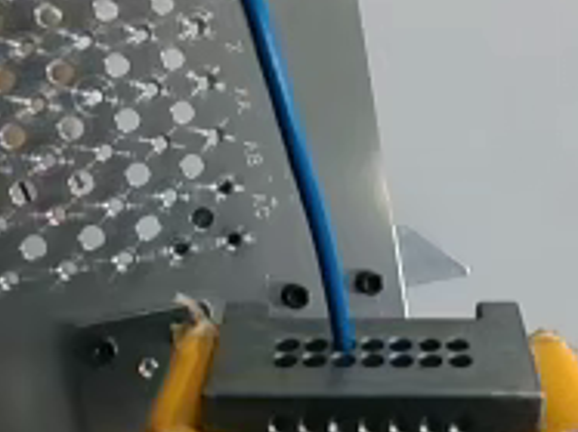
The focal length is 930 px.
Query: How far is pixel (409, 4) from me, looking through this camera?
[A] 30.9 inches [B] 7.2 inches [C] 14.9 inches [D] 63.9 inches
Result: [C] 14.9 inches
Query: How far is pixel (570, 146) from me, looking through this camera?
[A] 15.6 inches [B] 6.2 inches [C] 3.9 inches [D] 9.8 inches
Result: [A] 15.6 inches
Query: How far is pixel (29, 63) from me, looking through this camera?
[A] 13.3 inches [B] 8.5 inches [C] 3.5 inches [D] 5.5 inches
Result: [A] 13.3 inches
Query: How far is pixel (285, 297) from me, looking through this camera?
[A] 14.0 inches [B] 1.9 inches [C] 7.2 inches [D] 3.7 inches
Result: [A] 14.0 inches
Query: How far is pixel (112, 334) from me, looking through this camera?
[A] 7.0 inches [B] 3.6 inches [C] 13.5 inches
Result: [C] 13.5 inches
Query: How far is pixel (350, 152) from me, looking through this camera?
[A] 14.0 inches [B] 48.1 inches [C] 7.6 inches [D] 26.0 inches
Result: [A] 14.0 inches
